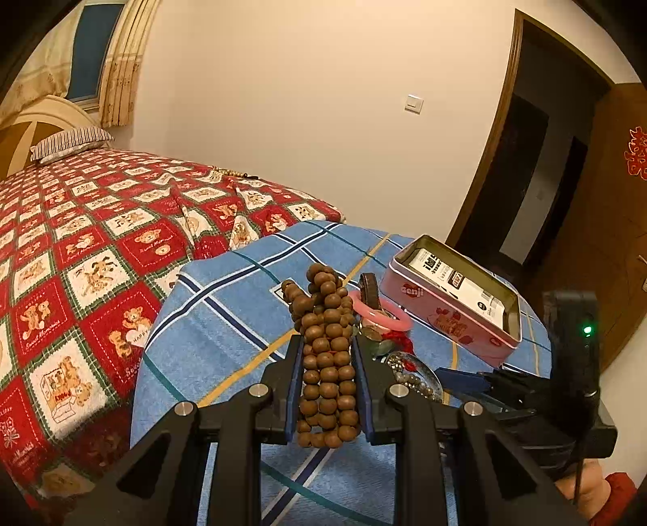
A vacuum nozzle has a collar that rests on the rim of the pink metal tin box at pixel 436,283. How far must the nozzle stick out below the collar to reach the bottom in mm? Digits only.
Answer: 37
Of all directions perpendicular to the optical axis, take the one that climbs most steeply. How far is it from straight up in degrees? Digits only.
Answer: 31
